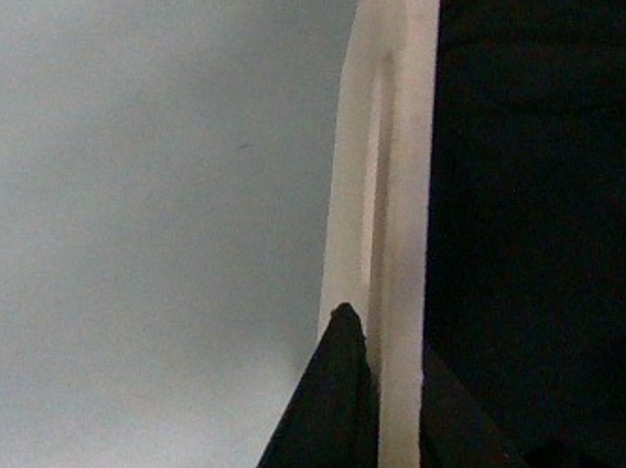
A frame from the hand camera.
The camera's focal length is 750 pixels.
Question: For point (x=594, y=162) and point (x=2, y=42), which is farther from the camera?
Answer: point (x=2, y=42)

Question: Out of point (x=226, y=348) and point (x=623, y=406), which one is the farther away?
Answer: point (x=226, y=348)

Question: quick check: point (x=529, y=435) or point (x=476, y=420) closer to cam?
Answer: point (x=476, y=420)

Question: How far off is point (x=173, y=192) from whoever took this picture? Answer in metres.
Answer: 0.319 metres

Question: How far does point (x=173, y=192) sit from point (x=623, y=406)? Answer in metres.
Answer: 0.190 metres

